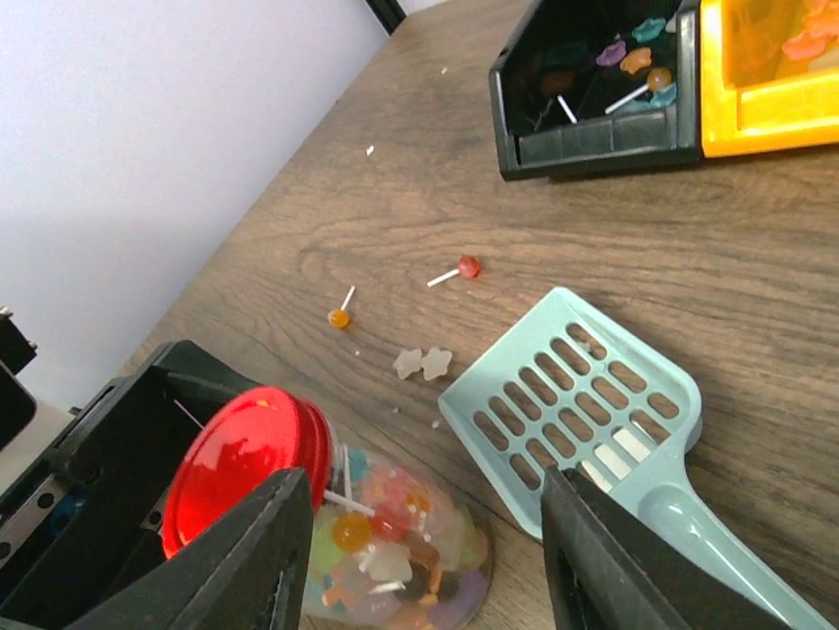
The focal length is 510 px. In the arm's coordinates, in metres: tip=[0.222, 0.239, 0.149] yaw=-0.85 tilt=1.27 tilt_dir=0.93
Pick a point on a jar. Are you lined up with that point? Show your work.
Jar: pixel (400, 557)
Spot straight below the gripper: below the image
Offset right in the image ≈ -0.055 m
Offset up in the image ≈ 0.019 m
Image right, in the arm's axes = (cos(yaw), sin(yaw)) = (cos(-0.85), sin(-0.85)) = (0.660, -0.751)
Image up, in the arm's axes = (-sin(yaw), cos(yaw)) = (0.751, 0.660)
Move = offset right * image right + offset up * image up = -0.055 * (0.660, -0.751) + 0.019 * (0.751, 0.660) = (-0.022, 0.054) m
Goal = tip + move = (0.222, 0.239) + (-0.022, 0.054) = (0.200, 0.293) m
Distance to move = sqrt((-0.022)^2 + 0.054^2) = 0.058 m
Lined up (within 0.02 m)? 0.058 >= 0.02, so no
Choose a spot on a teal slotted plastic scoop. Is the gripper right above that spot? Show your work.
Teal slotted plastic scoop: pixel (569, 393)
Spot straight below the gripper: below the image
Offset right in the image ≈ -0.004 m
Offset up in the image ≈ 0.103 m
Image right, in the arm's axes = (cos(yaw), sin(yaw)) = (cos(-0.85), sin(-0.85)) = (0.660, -0.751)
Image up, in the arm's axes = (-sin(yaw), cos(yaw)) = (0.751, 0.660)
Move = offset right * image right + offset up * image up = -0.004 * (0.660, -0.751) + 0.103 * (0.751, 0.660) = (0.075, 0.071) m
Goal = tip + move = (0.222, 0.239) + (0.075, 0.071) = (0.297, 0.310) m
Distance to move = sqrt(0.075^2 + 0.071^2) = 0.103 m
Lined up (within 0.02 m)? 0.103 >= 0.02, so no
